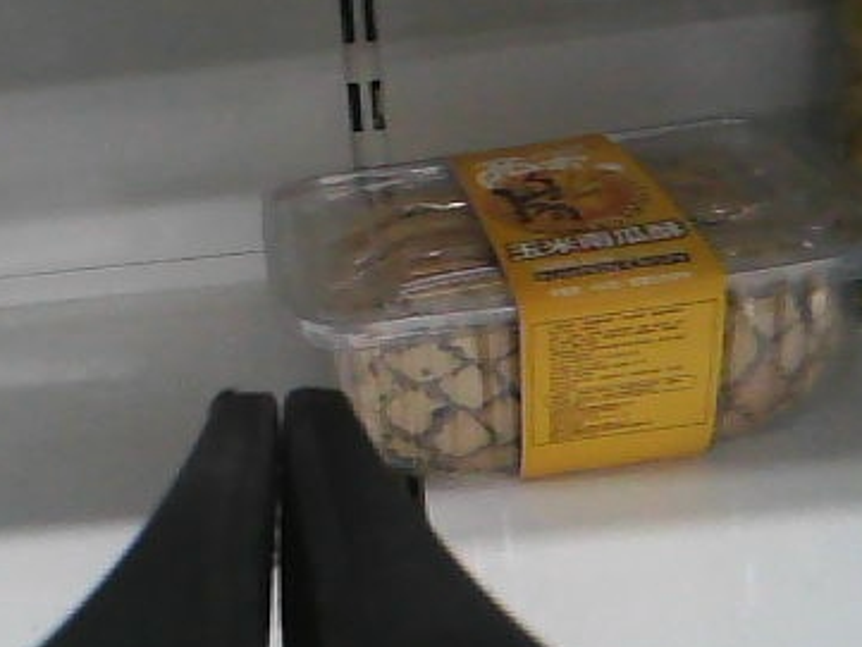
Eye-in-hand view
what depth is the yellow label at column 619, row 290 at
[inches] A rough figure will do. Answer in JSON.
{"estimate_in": 16}
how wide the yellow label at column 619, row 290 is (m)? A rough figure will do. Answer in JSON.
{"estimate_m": 0.07}
